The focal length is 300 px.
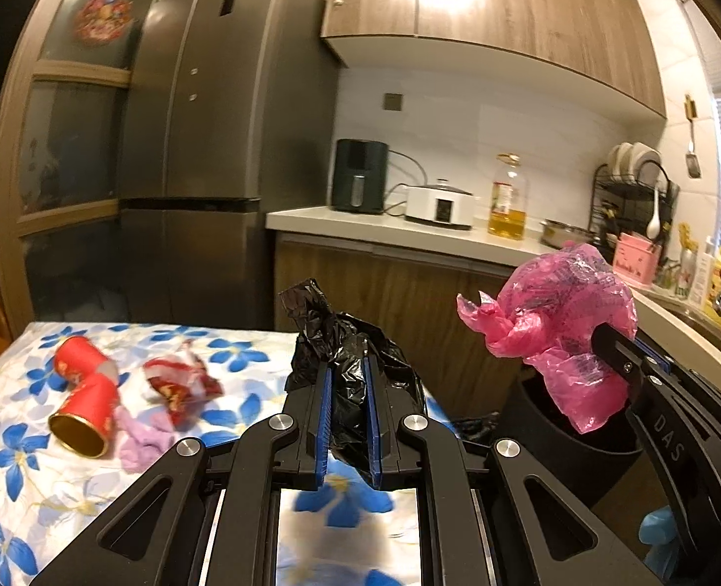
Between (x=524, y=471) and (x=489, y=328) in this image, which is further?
(x=489, y=328)

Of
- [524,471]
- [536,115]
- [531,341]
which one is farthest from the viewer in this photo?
[536,115]

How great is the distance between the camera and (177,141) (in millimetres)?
768

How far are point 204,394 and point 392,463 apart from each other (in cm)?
29.4

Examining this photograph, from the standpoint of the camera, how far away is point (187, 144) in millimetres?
764

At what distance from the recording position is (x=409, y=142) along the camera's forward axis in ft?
4.14

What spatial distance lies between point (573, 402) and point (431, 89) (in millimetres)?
1461

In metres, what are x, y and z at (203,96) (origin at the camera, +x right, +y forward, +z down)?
(-0.485, 0.702, -0.618)

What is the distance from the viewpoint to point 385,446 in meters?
0.07

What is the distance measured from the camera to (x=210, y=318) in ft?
3.13

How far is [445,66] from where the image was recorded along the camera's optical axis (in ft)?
3.38

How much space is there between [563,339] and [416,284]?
742 mm

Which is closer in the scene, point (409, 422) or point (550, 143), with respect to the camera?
point (409, 422)

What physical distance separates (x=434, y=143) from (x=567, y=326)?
1.32 metres

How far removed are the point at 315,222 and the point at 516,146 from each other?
1026 mm

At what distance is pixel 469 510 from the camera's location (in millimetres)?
46

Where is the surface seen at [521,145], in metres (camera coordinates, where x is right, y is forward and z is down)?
(0.762, 1.144, -0.688)

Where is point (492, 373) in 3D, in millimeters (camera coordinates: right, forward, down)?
(444, 918, 269)

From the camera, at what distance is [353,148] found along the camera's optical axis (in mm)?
1100

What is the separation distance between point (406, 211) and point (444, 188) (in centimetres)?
17.2

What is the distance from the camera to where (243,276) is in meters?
0.87

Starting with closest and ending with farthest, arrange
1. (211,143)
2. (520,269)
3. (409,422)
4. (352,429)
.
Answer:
1. (409,422)
2. (352,429)
3. (520,269)
4. (211,143)

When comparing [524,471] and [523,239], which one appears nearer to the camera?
[524,471]
